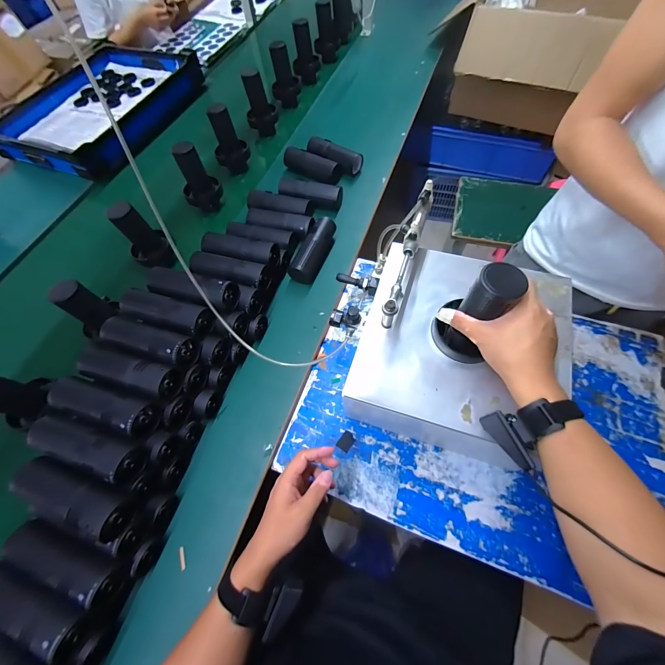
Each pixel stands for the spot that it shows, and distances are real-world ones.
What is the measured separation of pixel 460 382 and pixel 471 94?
4.553ft

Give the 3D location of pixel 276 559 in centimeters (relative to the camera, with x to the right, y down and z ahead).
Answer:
(-6.9, 27.8, 37.8)

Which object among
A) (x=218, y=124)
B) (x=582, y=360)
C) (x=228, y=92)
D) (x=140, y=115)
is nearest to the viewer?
(x=582, y=360)

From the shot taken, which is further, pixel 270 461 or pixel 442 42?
pixel 442 42

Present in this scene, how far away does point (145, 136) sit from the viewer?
1.036 metres

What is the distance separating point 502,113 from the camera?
1.267 metres

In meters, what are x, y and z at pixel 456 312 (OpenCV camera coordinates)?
(0.164, -0.027, 0.409)

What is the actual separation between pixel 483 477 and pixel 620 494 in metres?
0.252

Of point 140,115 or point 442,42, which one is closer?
point 140,115

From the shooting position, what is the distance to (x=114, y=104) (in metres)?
1.136

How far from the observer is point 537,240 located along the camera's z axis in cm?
64.8

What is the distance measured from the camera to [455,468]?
1.757ft

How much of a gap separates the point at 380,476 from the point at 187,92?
1.443m

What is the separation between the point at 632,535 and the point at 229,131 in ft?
3.522

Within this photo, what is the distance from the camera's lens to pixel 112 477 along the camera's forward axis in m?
0.413

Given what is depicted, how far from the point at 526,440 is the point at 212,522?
48.7 centimetres

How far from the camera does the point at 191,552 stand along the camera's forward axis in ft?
1.616

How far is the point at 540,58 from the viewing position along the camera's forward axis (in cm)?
105.9

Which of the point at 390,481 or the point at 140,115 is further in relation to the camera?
the point at 140,115

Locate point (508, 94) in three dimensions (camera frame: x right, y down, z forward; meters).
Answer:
(0.684, -0.926, 1.202)

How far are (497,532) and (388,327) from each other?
0.369 m

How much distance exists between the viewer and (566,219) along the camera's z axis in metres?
0.576

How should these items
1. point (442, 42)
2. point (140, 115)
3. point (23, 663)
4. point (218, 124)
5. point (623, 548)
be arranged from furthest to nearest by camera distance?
point (442, 42)
point (140, 115)
point (218, 124)
point (23, 663)
point (623, 548)
